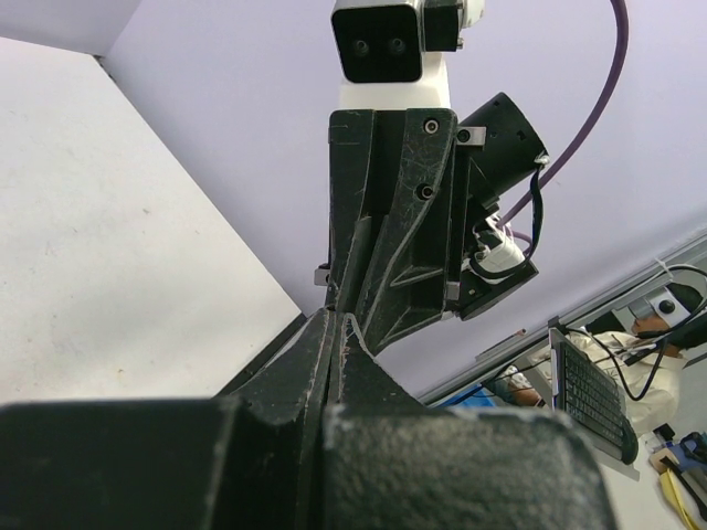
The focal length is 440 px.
How far off is the spot at column 76, row 448 from whoever took this picture?
(a) 3.2 cm
(b) 4.5 cm
Answer:
a
How far off is the spot at column 125, row 393 from whoever took this picture?
(a) 24.7 cm
(b) 11.5 cm
(c) 5.3 cm
(d) 53.2 cm
Answer:
d
Is the spot at column 291, row 415 or the spot at column 592, row 491 the nearer one?
(a) the spot at column 592, row 491
(b) the spot at column 291, row 415
Answer:
a
What distance separates the spot at column 272, row 24 from the camera?
(a) 83.2 cm
(b) 328.8 cm
(c) 165.4 cm
Answer:
a
What is the distance between the camera and the spot at column 533, row 377?
(a) 43.7 cm
(b) 87.6 cm
Answer:
b
Please compute the straight-line distance between the spot at column 272, row 24 and the spot at column 324, row 147.
(a) 12.6 cm
(b) 25.1 cm
Answer:
b
In three-dimensional space, how far apart are the spot at column 125, row 393 and the spot at column 291, row 415?
(a) 12.1 cm
(b) 119.9 cm
(c) 26.0 cm
(d) 55.8 cm
Answer:
d
Depth to the spot at column 324, row 147, please.
(a) 52.5 cm
(b) 86.9 cm
Answer:
b
